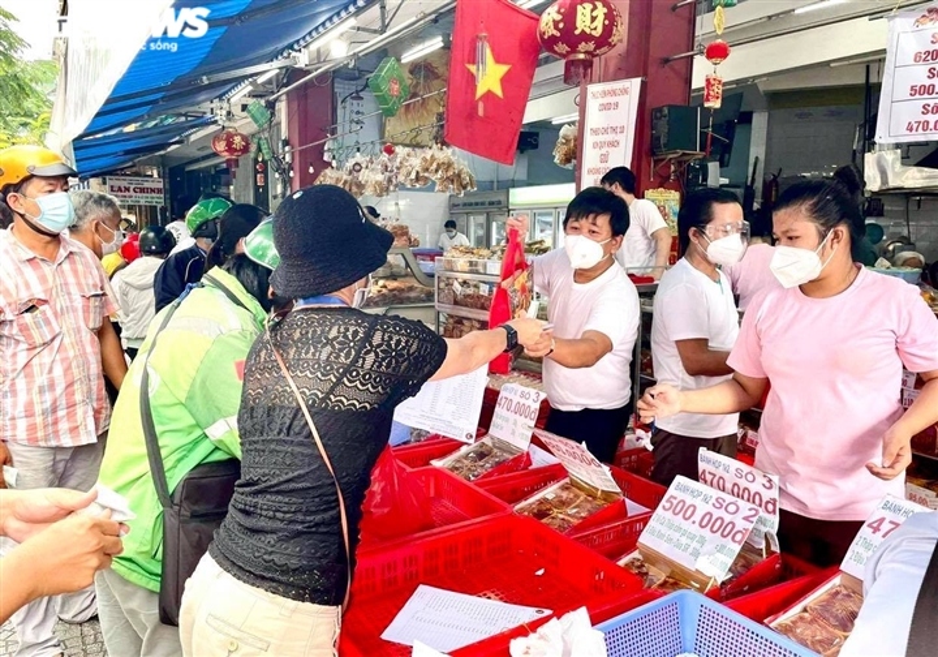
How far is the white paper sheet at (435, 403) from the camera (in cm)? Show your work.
Edge pixels: (396, 407), (481, 407)
Actual size ≈ 32.3 cm
Size in pixels = 481 − 396 = 85 px
Focal length ≈ 680 px
Depth = focal length × actual size / size in pixels = 680 × 32.3 / 85 = 258.4 cm
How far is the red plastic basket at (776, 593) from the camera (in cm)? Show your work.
Edge pixels: (724, 604), (839, 570)
Actual size ≈ 27.5 cm
Size in pixels = √((839 − 724)² + (604 − 570)²) = 120 px
Depth = focal length × actual size / size in pixels = 680 × 27.5 / 120 = 155.8 cm
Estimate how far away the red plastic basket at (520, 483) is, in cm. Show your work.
Edge pixels: (486, 492), (567, 473)
Actual size ≈ 28.1 cm
Size in pixels = √((567 − 486)² + (492 − 473)²) = 83 px
Depth = focal length × actual size / size in pixels = 680 × 28.1 / 83 = 230.2 cm
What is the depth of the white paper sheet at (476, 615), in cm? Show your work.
Edge pixels: (380, 637), (551, 610)
Actual size ≈ 39.9 cm
Size in pixels = √((551 − 380)² + (637 − 610)²) = 173 px
Depth = focal length × actual size / size in pixels = 680 × 39.9 / 173 = 156.8 cm
